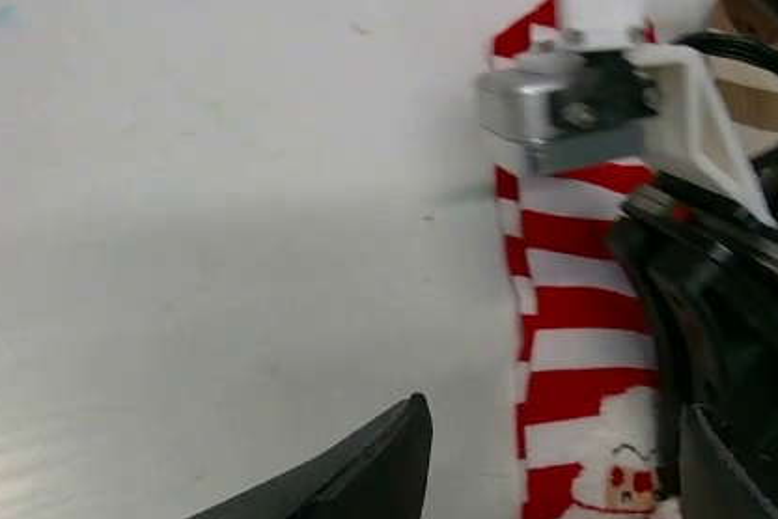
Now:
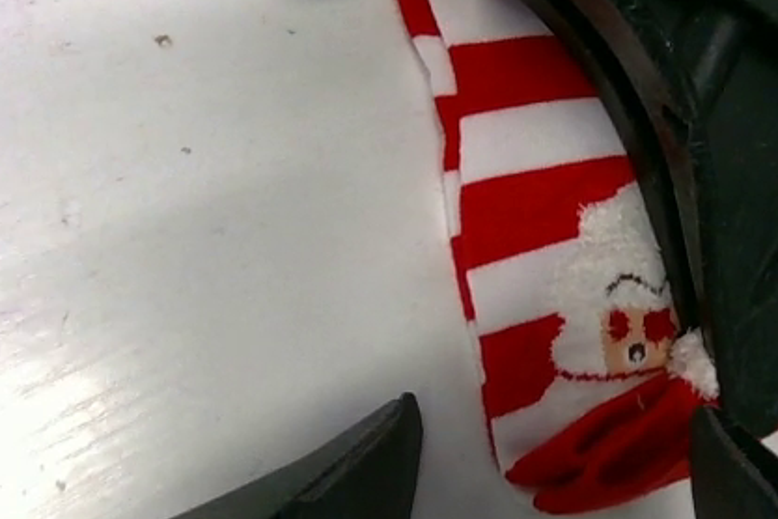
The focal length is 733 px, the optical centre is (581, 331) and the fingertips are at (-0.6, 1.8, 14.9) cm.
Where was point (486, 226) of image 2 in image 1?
[542, 400]
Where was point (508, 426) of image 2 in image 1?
out of view
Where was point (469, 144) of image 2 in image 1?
[539, 347]
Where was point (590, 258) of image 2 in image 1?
[605, 430]
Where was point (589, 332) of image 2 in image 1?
[598, 478]
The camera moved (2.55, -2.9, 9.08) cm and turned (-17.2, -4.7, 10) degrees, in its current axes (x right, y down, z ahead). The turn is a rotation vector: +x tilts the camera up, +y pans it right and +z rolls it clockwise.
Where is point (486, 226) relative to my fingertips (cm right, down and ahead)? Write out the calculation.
In image 1: (542, 400)
Lens distortion: small
With the camera's turn undone = (542, 400) rotated by (17.2, 4.7, -10) degrees = (595, 179)
Disparity in x = 595 - 486 = 109 px
Pixels from centre = 595 - 581 = 14 px
Depth = (focal length * move right - pixels from centre * move ahead) / disparity = (733 * 2.55 - 14 * 9.08) / 109 = (1869.15 - 127.12) / 109 = 1742.03 / 109 = 16.0 cm
Right of the camera = (x - centre x) * depth / focal length = (486 - 581) * 16.0 / 733 = -2.1 cm
Down from the camera = (y - centre y) * depth / focal length = (226 - 331) * 16.0 / 733 = -2.3 cm
From the fingertips = (right, down, depth) - fingertips = (-2.1, -2.3, 16.0) - (-0.6, 1.8, 14.9) = (-1.5, -4.1, 1.1) cm
If I closed now, would that point be between the fingertips? no
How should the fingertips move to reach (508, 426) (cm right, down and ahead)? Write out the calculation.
In image 1: out of view, so can't triangulate
Depth ~ 16.4 cm
Right of the camera = (x - centre x) * depth / focal length = (508 - 581) * 16.4 / 733 = -1.6 cm
Down from the camera = (y - centre y) * depth / focal length = (426 - 331) * 16.4 / 733 = 2.1 cm
From the fingertips = (right, down, depth) - fingertips = (-1.6, 2.1, 16.4) - (-0.6, 1.8, 14.9) = (-1.0, 0.3, 1.5) cm
If I closed now, would that point be between the fingertips? maybe
